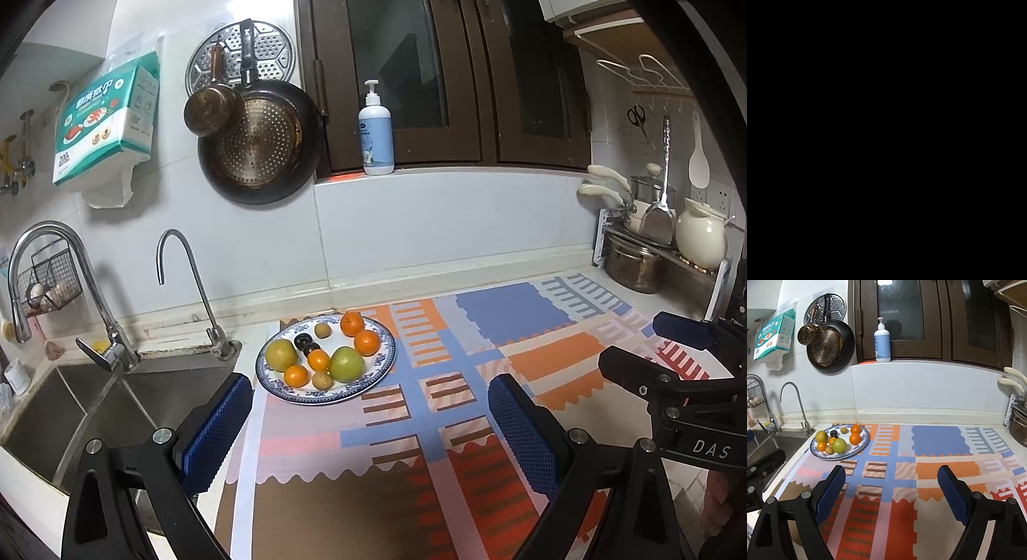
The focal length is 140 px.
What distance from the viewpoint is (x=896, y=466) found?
35.8 cm

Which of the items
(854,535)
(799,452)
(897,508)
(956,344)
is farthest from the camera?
(956,344)

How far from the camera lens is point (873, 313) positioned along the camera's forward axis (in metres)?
0.457

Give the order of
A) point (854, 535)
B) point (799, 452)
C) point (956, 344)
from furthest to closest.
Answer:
point (956, 344)
point (799, 452)
point (854, 535)

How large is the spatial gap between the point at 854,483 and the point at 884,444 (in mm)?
175

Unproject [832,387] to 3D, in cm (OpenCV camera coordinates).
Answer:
(-24.1, -14.3, 56.2)

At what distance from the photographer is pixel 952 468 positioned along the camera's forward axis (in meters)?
0.325

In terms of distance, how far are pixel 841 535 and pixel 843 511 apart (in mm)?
58

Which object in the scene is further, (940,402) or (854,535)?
(940,402)

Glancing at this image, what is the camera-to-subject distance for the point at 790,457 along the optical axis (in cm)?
41.4

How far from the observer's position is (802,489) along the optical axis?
0.281m

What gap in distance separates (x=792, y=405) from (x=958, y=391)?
32.40 inches

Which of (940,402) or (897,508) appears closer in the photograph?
(897,508)

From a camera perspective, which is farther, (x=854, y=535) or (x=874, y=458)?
(x=874, y=458)

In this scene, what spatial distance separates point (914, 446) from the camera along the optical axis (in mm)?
429

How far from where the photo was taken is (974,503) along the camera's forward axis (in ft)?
0.196

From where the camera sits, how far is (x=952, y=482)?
8.3 centimetres

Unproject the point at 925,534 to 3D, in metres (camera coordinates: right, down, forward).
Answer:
(0.068, 0.209, 0.180)

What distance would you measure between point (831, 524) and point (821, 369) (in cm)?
53.8

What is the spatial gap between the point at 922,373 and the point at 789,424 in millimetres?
743

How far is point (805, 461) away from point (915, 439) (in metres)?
0.381

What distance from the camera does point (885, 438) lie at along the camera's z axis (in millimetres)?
479

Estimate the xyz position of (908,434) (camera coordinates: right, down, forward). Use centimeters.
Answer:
(7.6, 5.4, 49.4)
